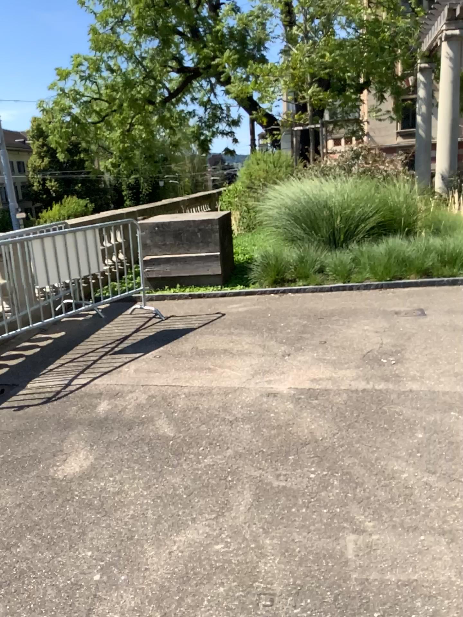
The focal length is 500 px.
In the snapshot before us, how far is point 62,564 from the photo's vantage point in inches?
80.2

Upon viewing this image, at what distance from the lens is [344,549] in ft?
6.41

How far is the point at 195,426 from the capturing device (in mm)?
3086

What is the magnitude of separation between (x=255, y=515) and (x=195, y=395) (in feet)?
4.59

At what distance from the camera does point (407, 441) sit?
8.75 feet

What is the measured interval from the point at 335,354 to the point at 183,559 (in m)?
2.29

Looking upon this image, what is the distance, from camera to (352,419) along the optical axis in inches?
117

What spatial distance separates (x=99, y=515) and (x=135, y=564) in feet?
1.32

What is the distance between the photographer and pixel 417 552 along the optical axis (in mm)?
1896

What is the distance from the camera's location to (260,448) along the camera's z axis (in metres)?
2.76

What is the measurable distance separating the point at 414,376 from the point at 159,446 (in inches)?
70.9

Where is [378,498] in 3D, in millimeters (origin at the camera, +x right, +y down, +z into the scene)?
(655, 872, 2227)

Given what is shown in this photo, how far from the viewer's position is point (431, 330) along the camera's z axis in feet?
13.9

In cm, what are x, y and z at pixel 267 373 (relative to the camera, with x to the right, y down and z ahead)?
(28, 54, 375)

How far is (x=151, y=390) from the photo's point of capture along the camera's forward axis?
3670mm

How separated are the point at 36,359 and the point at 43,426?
145cm

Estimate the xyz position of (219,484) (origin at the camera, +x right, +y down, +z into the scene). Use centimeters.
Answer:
(-5, 89, 246)

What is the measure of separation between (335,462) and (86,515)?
1.22m
